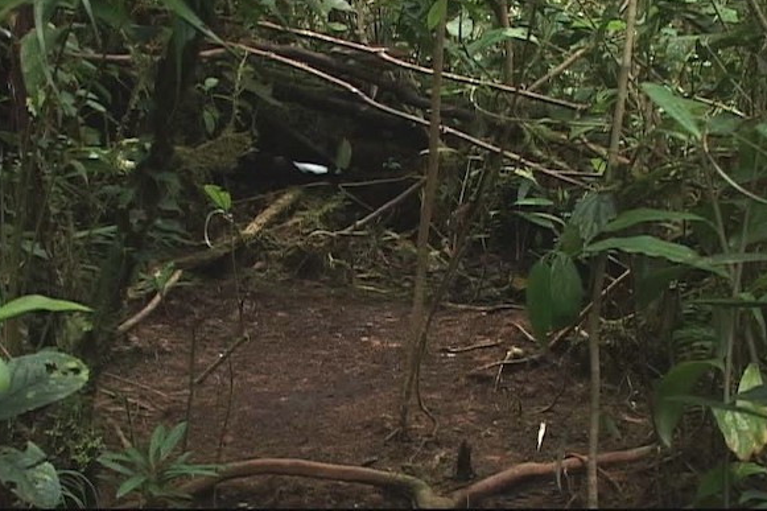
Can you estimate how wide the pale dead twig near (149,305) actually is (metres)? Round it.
0.02 metres
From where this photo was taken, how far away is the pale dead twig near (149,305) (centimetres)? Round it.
461 centimetres
